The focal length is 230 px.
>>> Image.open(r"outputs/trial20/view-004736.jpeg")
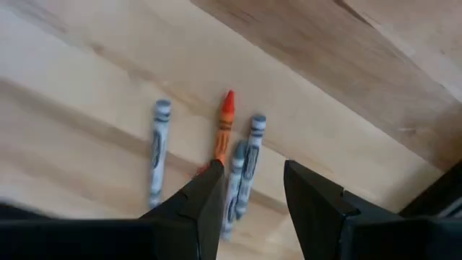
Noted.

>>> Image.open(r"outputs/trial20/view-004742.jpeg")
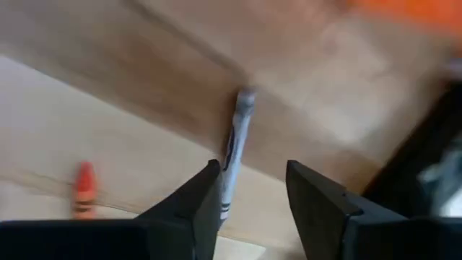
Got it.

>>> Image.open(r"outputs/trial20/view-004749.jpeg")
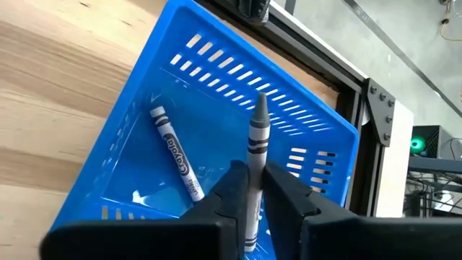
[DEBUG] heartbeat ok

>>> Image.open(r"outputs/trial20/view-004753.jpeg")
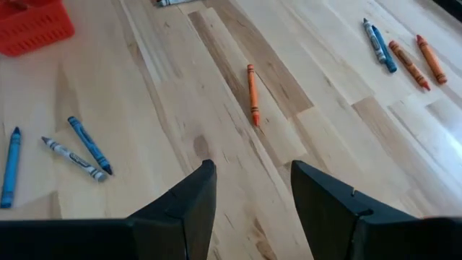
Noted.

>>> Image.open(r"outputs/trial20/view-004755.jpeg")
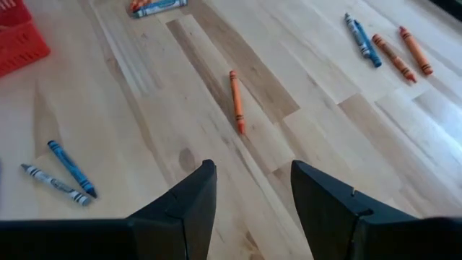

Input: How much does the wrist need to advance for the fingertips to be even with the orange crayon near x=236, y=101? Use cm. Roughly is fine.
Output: Roughly 19 cm
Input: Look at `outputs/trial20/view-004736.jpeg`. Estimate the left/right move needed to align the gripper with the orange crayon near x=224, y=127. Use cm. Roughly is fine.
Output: Left: 2 cm
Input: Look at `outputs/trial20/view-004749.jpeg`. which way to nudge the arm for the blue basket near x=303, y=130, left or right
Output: Right
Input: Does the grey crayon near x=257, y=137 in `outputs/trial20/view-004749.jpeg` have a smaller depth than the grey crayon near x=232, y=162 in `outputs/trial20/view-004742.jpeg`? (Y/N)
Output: Y
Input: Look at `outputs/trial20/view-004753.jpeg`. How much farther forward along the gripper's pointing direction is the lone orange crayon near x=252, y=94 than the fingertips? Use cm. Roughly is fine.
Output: Roughly 20 cm
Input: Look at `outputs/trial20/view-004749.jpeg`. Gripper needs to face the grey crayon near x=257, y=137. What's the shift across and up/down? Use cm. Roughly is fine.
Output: Left: 0 cm, then up: 2 cm
